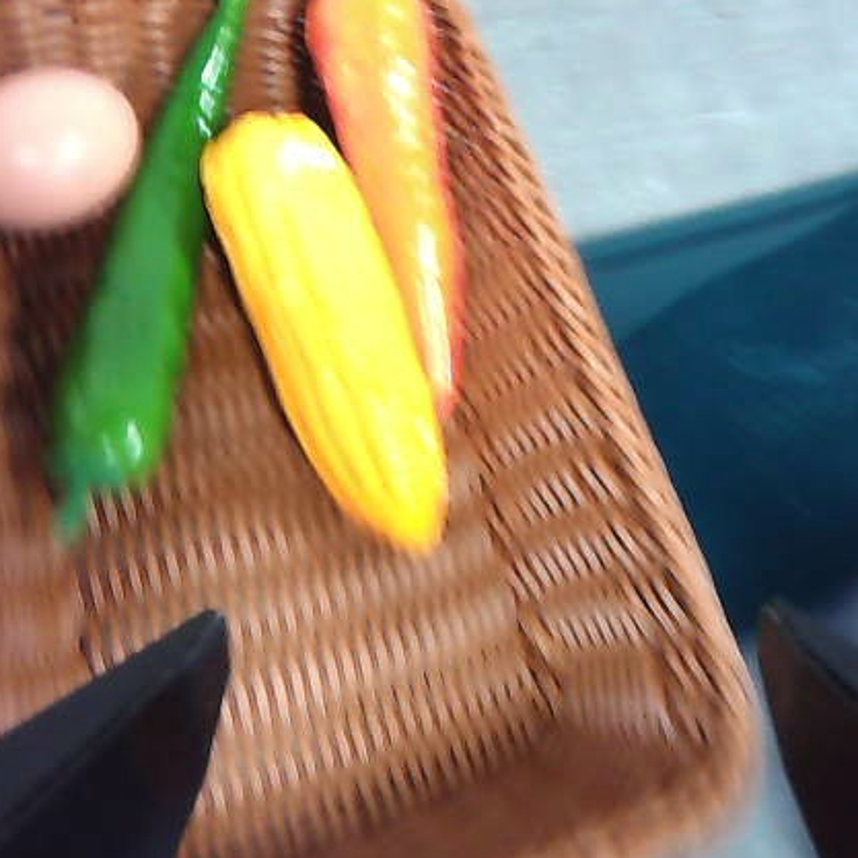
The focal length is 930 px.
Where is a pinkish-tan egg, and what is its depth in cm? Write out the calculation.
Position in the image: (40, 145)
Opposite edges: (43, 68), (43, 233)
Size in pixels = 233 - 68 = 165 px
Actual size ≈ 4.8 cm
Distance from the camera = focal length × actual size / size in pixels = 930 × 4.8 / 165 = 27.1 cm
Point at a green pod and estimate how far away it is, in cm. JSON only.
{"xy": [132, 313], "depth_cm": 27.1}
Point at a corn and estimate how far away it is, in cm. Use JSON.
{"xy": [324, 324], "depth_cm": 27.4}
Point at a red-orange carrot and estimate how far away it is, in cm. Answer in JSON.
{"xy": [385, 138], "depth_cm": 29.8}
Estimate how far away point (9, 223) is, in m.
0.28
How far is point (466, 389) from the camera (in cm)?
32.6
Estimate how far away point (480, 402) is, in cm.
32.1
